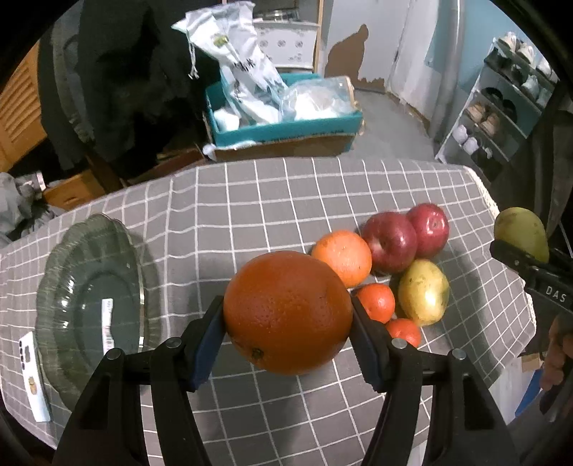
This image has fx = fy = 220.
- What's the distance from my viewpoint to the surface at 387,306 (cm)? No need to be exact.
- Maybe 19cm.
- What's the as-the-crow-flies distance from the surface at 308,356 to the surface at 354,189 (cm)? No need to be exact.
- It comes to 27cm.
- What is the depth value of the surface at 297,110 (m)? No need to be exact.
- Roughly 0.43m.
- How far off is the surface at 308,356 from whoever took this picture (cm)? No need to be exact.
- 8cm or so.
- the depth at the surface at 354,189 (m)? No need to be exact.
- It's roughly 0.30m from the lens.
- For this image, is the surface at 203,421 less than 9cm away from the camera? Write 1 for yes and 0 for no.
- 0
